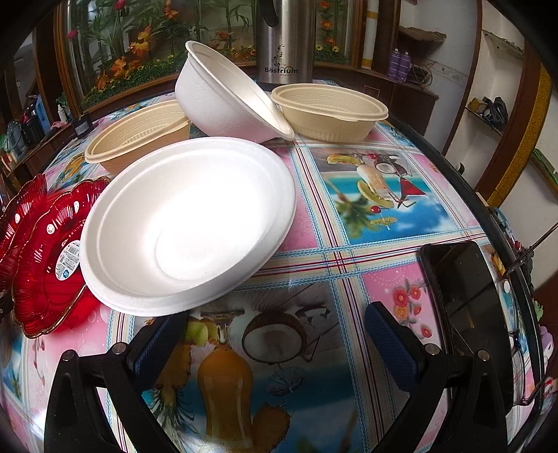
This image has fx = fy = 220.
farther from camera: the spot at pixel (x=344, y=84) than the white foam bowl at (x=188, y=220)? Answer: Yes.
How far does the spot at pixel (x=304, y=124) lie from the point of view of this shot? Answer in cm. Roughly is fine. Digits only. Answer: 21
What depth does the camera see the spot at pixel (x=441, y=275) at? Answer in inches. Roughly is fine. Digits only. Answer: 5
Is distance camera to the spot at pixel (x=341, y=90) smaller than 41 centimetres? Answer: Yes.
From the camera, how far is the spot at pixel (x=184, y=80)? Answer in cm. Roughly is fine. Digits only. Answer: 13
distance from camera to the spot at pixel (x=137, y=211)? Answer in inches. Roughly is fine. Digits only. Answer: 5
